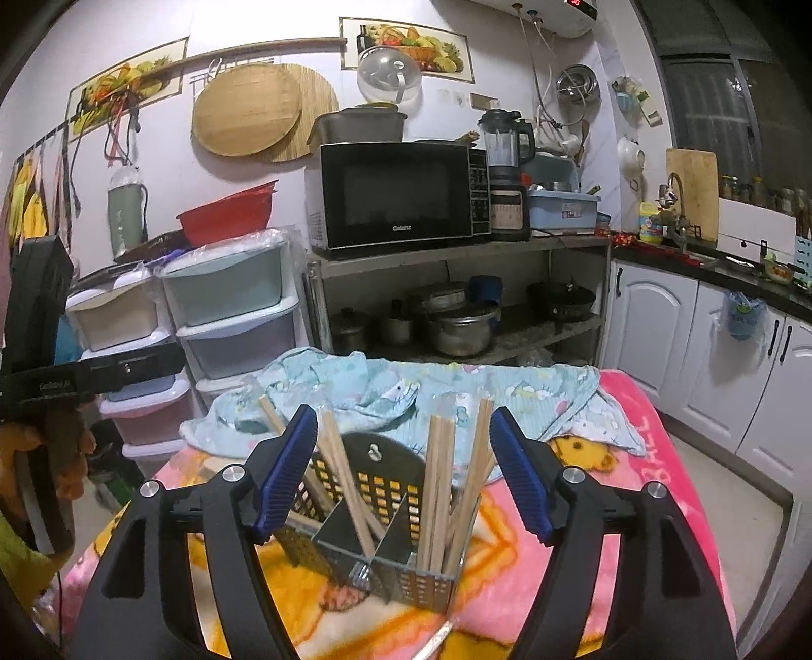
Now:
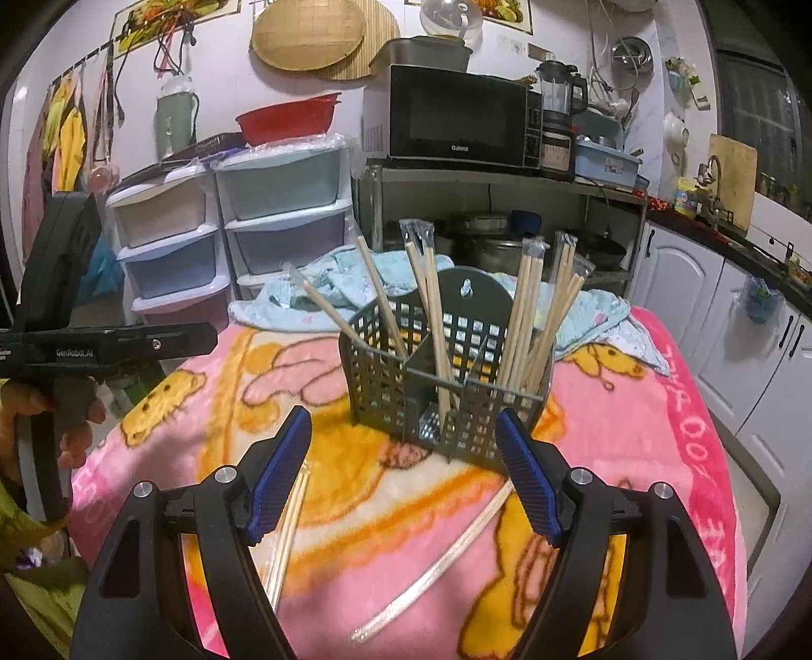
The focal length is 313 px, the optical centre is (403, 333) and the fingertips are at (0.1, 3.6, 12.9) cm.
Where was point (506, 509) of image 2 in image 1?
[445, 647]
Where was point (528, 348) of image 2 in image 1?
[448, 508]
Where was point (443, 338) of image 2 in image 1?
[360, 500]
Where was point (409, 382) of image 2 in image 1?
[325, 551]
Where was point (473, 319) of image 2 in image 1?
[388, 479]
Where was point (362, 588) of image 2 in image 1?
out of view
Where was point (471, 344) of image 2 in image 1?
[393, 499]
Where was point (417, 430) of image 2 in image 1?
[350, 578]
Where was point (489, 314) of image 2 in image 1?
[402, 475]
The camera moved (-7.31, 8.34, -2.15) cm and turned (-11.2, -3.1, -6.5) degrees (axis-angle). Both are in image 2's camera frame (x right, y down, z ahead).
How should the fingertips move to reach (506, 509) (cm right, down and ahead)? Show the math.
In image 1: (445, 647)
Lens distortion: too large to triangulate
Estimated depth ≈ 23.1 cm
Right of the camera ≈ 9.0 cm
Down from the camera ≈ 15.3 cm
Offset = (right, down, depth) − fingertips = (9.0, 15.3, 23.1) − (0.1, 3.6, 12.9) = (8.9, 11.7, 10.2) cm
Between the fingers? no
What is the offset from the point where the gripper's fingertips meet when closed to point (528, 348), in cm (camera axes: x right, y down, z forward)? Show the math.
In image 1: (448, 508)
Lens distortion: too large to triangulate
Estimated depth ≈ 25.1 cm
Right of the camera ≈ 10.7 cm
Down from the camera ≈ 1.2 cm
Offset = (right, down, depth) − fingertips = (10.7, 1.2, 25.1) − (0.1, 3.6, 12.9) = (10.6, -2.4, 12.2) cm
Between the fingers? no
